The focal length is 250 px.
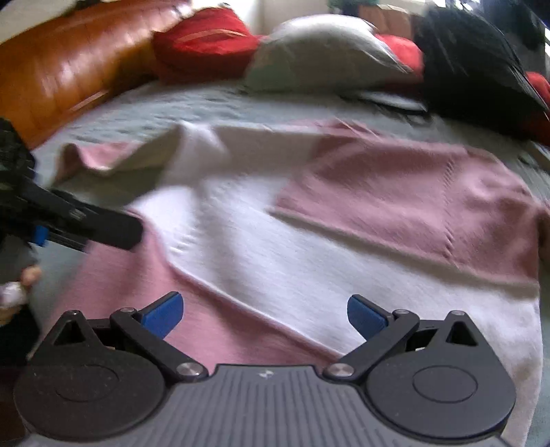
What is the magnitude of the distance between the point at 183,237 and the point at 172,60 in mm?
943

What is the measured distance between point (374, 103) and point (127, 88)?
3.737 feet

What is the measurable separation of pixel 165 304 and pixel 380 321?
0.309ft

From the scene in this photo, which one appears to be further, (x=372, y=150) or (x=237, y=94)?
(x=237, y=94)

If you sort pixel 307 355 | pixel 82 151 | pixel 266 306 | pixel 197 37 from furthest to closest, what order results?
pixel 197 37
pixel 82 151
pixel 266 306
pixel 307 355

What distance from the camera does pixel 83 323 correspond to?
67 mm

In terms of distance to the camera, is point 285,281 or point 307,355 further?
point 285,281

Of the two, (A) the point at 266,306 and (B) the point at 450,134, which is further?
(B) the point at 450,134

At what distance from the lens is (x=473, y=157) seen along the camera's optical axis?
0.265 meters

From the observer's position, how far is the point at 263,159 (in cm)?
27.5

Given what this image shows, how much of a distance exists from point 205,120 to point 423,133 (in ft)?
1.327

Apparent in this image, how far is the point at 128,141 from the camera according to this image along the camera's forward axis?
406 mm

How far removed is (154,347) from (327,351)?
0.343 ft

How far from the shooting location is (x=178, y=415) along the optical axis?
0.129 feet

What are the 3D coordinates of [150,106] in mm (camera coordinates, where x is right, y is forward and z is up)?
(-333, 613, 372)

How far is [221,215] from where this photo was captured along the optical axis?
223 millimetres

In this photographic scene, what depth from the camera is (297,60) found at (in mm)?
535

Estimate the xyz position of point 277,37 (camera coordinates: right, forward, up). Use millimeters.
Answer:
(36, 598, 596)

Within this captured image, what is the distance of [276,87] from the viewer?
57.2cm

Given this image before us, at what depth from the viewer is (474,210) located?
19.2cm

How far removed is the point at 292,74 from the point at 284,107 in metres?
0.165

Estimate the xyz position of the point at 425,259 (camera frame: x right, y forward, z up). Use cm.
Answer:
(12.5, 17.1, -1.9)

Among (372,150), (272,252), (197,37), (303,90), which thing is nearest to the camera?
(272,252)
